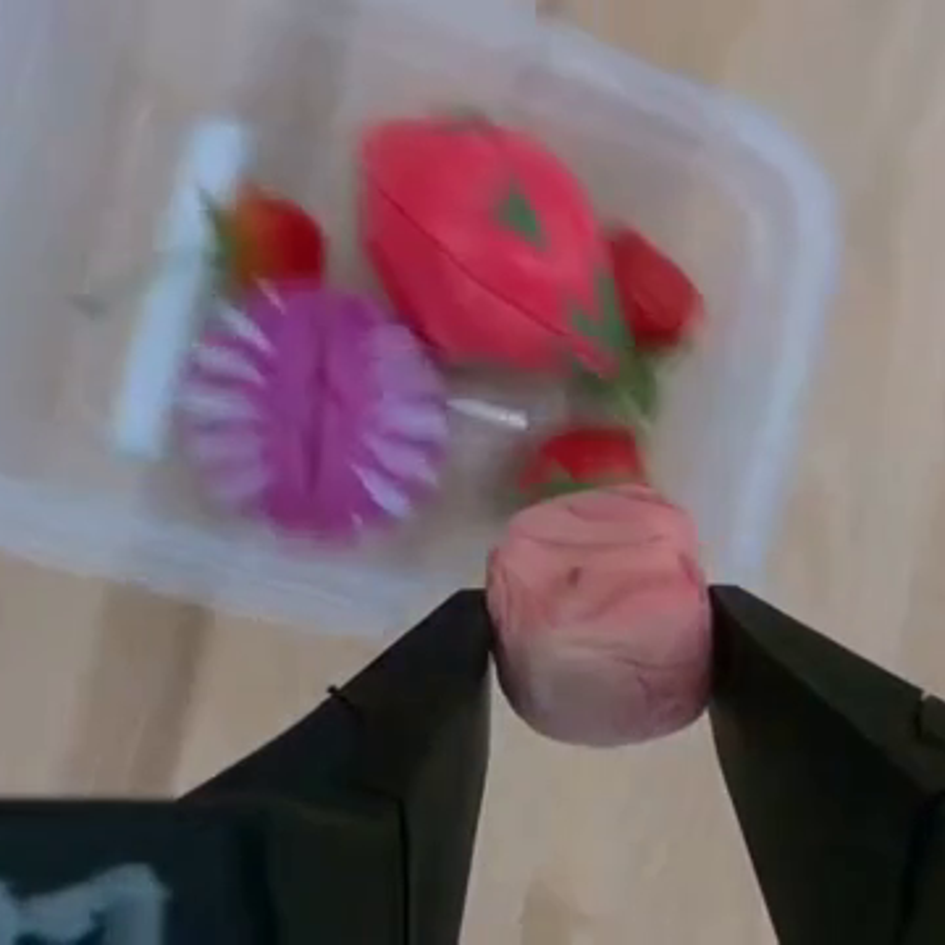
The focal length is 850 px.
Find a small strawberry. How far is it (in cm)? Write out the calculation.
Pixel: (274, 250)
Endpoints: (218, 246), (315, 224)
Size in the image = sqrt((315 - 218)**2 + (246 - 224)**2) = 99 px
Real size ~ 2.1 cm
Distance = focal length * real size / size in the image = 850 * 2.1 / 99 = 18.0 cm
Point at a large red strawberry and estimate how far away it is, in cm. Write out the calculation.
Pixel: (484, 234)
Endpoints: (490, 123), (498, 364)
Size in the image = sqrt((498 - 490)**2 + (364 - 123)**2) = 241 px
Real size ~ 4.7 cm
Distance = focal length * real size / size in the image = 850 * 4.7 / 241 = 16.6 cm
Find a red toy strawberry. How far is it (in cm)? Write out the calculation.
Pixel: (589, 458)
Endpoints: (523, 469), (637, 448)
Size in the image = sqrt((637 - 523)**2 + (469 - 448)**2) = 116 px
Real size ~ 2.7 cm
Distance = focal length * real size / size in the image = 850 * 2.7 / 116 = 19.8 cm
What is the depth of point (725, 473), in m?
0.230
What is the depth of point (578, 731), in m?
0.099
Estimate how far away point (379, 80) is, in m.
0.206
